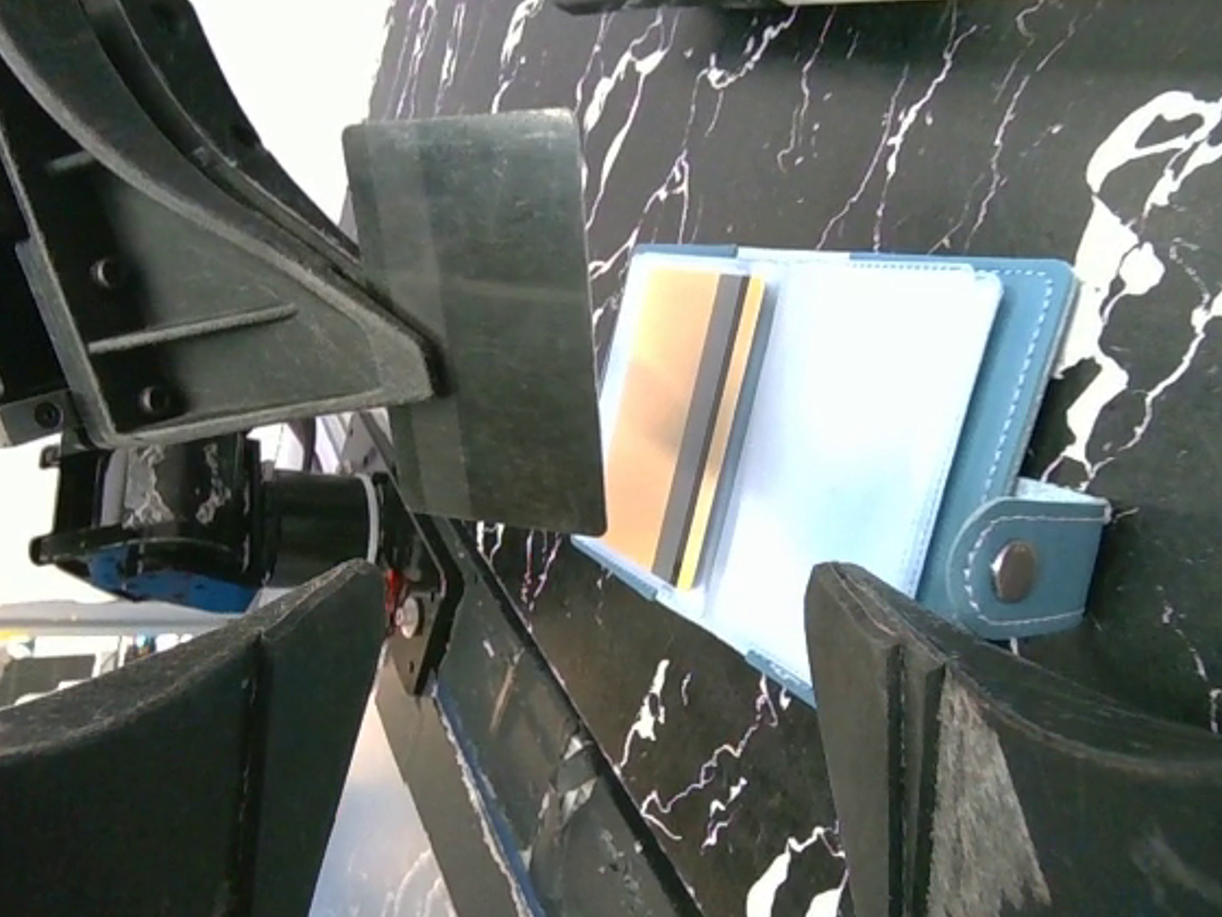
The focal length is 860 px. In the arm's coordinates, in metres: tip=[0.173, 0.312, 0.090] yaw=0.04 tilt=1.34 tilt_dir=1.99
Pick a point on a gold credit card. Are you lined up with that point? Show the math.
Gold credit card: at (669, 454)
Spot straight below the gripper: (884, 598)
Gap right in the image ≈ -0.061 m
Gap up in the image ≈ 0.045 m
Image right, in the arm's axes = (cos(yaw), sin(yaw)) = (cos(0.04), sin(0.04)) = (0.999, 0.040)
Image up, in the arm's axes = (-sin(yaw), cos(yaw)) = (-0.040, 0.999)
Move = gap right * image right + gap up * image up = -0.061 * (0.999, 0.040) + 0.045 * (-0.040, 0.999) = (-0.063, 0.043) m
Goal = tip + move = (0.173, 0.312) + (-0.063, 0.043) = (0.110, 0.355) m
Distance to move = sqrt((-0.063)^2 + 0.043^2) = 0.076 m
Lined up (within 0.02 m)? 0.076 >= 0.02, so no
